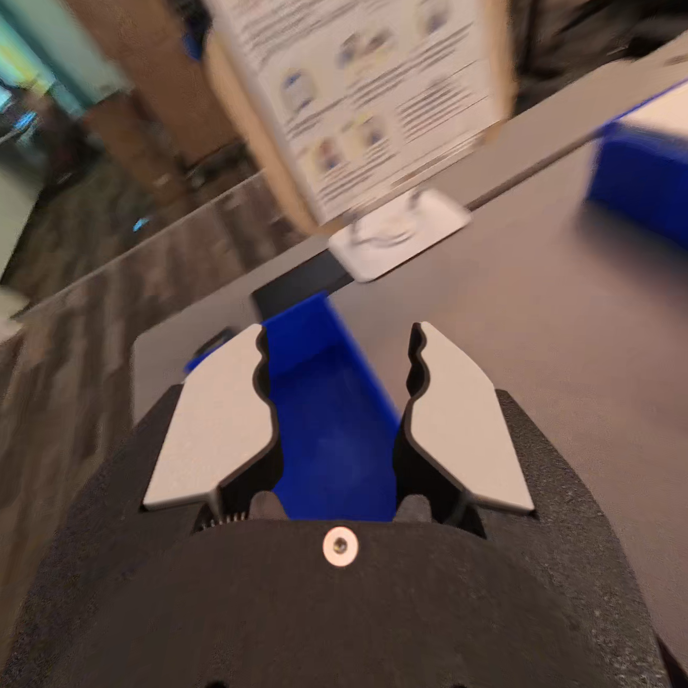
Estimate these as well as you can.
**Question:** How far off is the stand at x=372, y=93 from whoever took this picture?
**Answer:** 33.9 centimetres

**Question:** Depth-wise, how much farther is the spot at pixel x=73, y=431 than the spot at pixel x=215, y=377?
**Answer:** 148.7 centimetres

**Question:** The spot at pixel x=677, y=79 to the stand at x=372, y=93, how far?
**Answer:** 66.3 centimetres

**Question:** distance camera the spot at pixel x=77, y=190
**Answer:** 393.3 centimetres

**Question:** Is the gap between the camera and the spot at pixel x=18, y=51 smaller than 800 centimetres? Return a boolean.
**Answer:** true

**Question:** The spot at pixel x=452, y=509 vs the spot at pixel x=677, y=79: is the first one nearer the camera? Return a boolean.
**Answer:** true

**Question:** Depth estimate for the spot at pixel x=595, y=364, please.
**Answer:** 33.7 centimetres

**Question:** Quick check: how far is the spot at pixel x=215, y=377 from the spot at pixel x=452, y=509?
**Answer:** 7.5 centimetres

